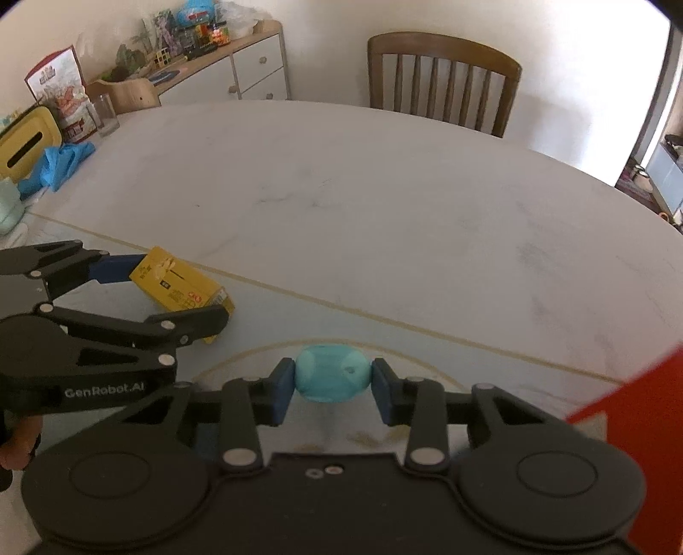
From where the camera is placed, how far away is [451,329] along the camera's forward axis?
0.199 m

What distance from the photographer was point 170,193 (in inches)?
11.89

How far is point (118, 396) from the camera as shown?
0.095 meters

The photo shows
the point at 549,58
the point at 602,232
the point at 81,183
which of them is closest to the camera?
the point at 602,232

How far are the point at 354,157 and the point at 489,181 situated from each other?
14.4 cm

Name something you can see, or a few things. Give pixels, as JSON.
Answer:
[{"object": "yellow tissue box", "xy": [26, 147]}, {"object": "red box", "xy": [640, 427]}]

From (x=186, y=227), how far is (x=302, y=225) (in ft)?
0.362

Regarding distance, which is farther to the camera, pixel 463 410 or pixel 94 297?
pixel 94 297

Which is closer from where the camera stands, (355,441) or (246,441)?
(246,441)

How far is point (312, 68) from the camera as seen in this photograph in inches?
36.13

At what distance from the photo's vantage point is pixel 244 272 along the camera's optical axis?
0.234 metres

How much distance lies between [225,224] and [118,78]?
2.411 ft

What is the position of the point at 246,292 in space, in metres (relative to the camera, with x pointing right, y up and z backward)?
(-0.063, -0.001, -0.222)

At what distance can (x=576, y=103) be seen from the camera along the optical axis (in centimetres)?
66.5

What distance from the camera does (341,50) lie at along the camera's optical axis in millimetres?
833

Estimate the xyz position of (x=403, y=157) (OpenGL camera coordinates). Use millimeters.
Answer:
(73, 141, -309)

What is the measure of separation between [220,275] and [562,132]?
114.5cm

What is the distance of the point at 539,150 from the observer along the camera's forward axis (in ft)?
2.852
